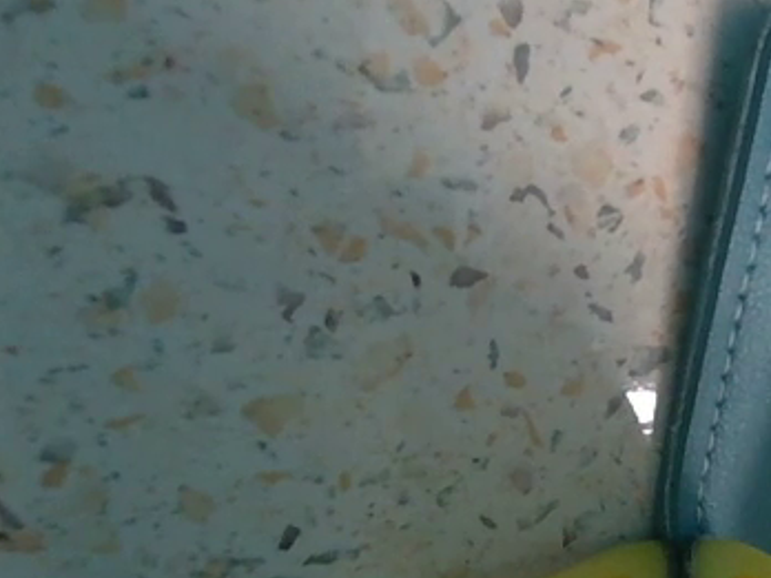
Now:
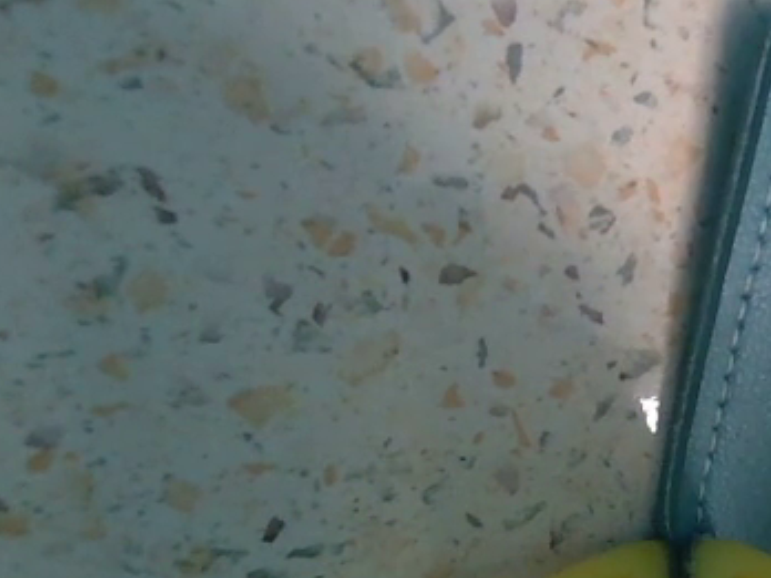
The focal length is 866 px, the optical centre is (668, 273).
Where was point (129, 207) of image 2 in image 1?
[139, 217]
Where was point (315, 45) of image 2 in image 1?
[323, 50]
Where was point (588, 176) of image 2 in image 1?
[596, 175]
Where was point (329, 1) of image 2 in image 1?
[336, 5]
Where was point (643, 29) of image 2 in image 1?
[648, 27]
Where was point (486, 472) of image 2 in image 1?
[499, 473]
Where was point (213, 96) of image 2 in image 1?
[222, 103]
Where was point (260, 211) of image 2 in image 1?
[270, 218]
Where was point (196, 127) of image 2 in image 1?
[204, 135]
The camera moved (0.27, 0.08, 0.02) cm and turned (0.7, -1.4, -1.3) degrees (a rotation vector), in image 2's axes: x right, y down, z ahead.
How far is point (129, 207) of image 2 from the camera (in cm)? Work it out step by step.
Same point in image 1: (139, 217)
Lens distortion: small
Corrected for the turn = (139, 217) rotated by (-0.7, 1.4, 1.3) degrees = (169, 217)
Disparity in x = 169 - 129 = 40 px
Pixels from centre = 169 - 668 = -499 px
Depth = (focal length * move right - pixels from centre * move ahead) / disparity = (866 * 0.27 - (-499) * 0.02) / 40 = (233.82 - (-9.98)) / 40 = 243.8 / 40 = 6.1 cm
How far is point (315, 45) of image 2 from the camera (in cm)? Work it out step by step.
Same point in image 1: (323, 50)
Lens distortion: small
Corrected for the turn = (323, 50) rotated by (-0.7, 1.4, 1.3) degrees = (353, 56)
Disparity in x = 353 - 315 = 38 px
Pixels from centre = 353 - 668 = -315 px
Depth = (focal length * move right - pixels from centre * move ahead) / disparity = (866 * 0.27 - (-315) * 0.02) / 38 = (233.82 - (-6.3)) / 38 = 240.12 / 38 = 6.3 cm
